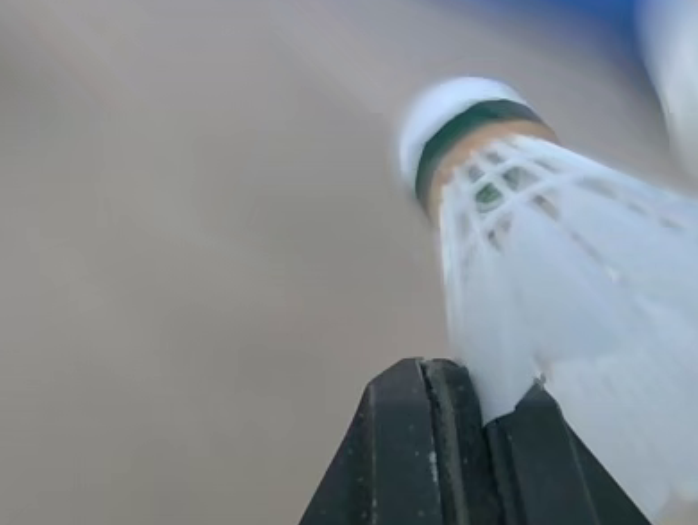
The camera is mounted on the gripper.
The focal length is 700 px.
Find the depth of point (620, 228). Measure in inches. 4.0
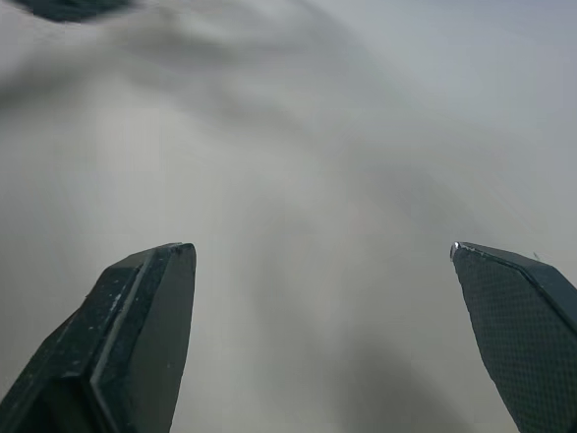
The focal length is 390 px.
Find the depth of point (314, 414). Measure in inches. 3.9
